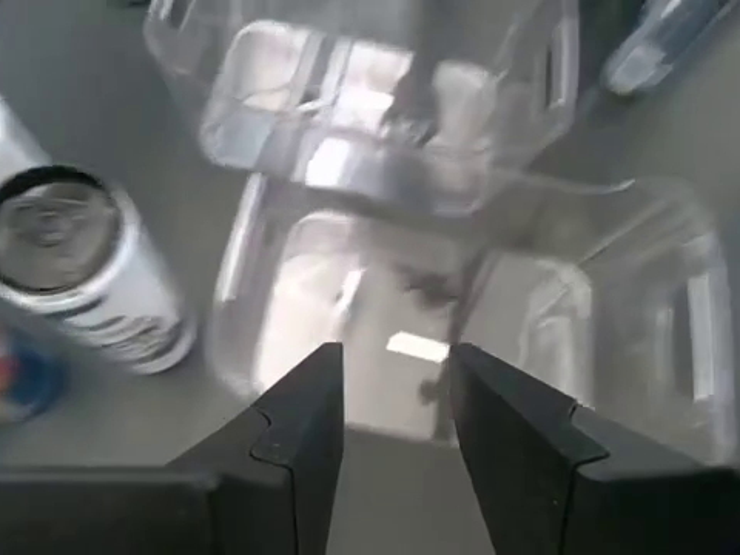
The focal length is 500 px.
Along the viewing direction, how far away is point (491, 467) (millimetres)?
Point (491, 467) sits about 83 mm away.
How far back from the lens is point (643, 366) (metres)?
0.371 m, roughly.
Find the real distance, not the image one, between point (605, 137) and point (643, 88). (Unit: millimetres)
They're about 68 mm apart.
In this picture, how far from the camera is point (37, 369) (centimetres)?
Approximately 28.3 cm.
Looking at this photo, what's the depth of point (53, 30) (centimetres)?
Point (53, 30) sits about 39.8 cm away.
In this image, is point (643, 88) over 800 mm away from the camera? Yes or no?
No
